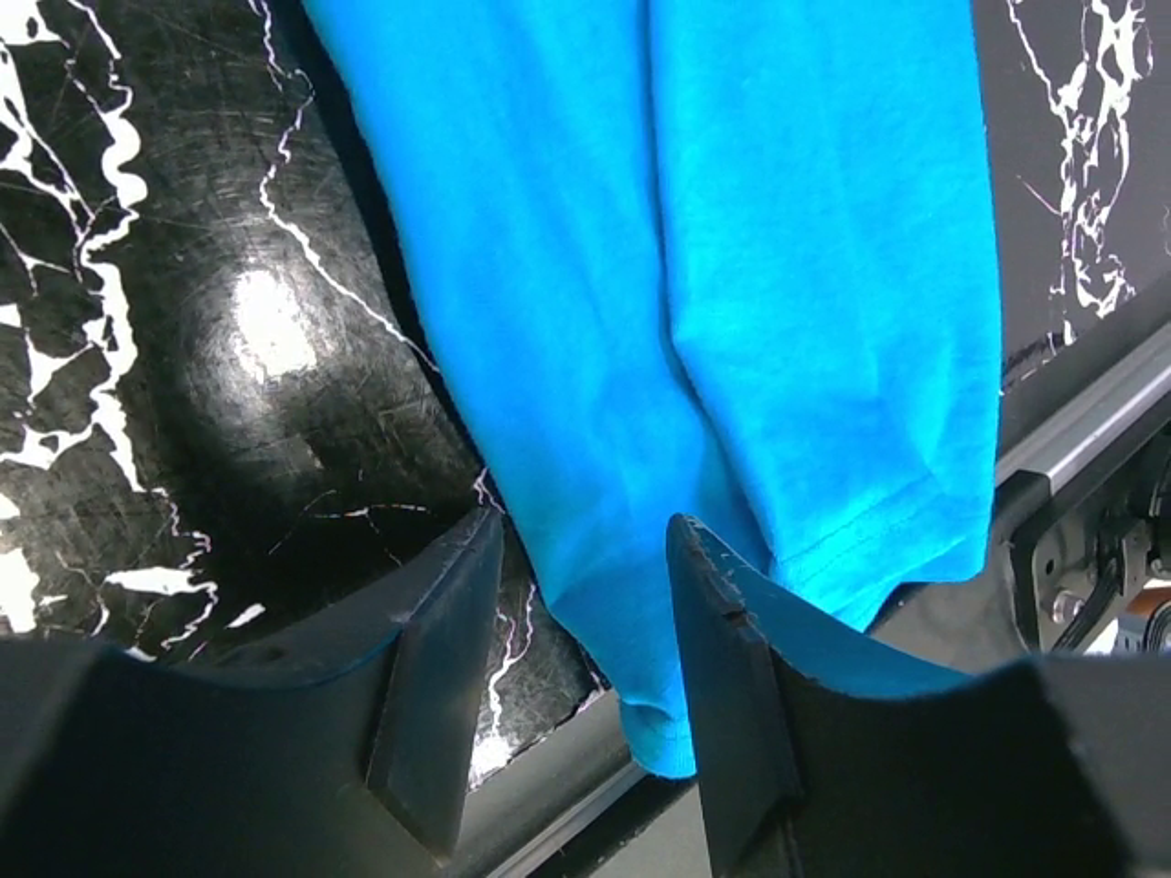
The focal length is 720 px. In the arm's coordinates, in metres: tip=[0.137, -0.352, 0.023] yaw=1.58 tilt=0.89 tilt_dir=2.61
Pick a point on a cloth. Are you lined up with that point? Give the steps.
Cloth: at (632, 183)
Going straight down, the gripper lands at: (565, 532)
Gap right in the image ~ 0.015 m
Gap up in the image ~ 0.074 m
Image right, in the arm's axes = (cos(yaw), sin(yaw)) = (cos(1.58), sin(1.58)) = (-0.009, 1.000)
Image up, in the arm's axes = (-sin(yaw), cos(yaw)) = (-1.000, -0.009)
Move = gap right * image right + gap up * image up = 0.015 * (-0.009, 1.000) + 0.074 * (-1.000, -0.009) = (-0.074, 0.014) m
Target = tip + move = (0.137, -0.352) + (-0.074, 0.014) = (0.063, -0.338) m
Length of the move = sqrt((-0.074)**2 + 0.014**2) = 0.075 m
Lined up (within 0.02 m)? 0.075 >= 0.02, so no
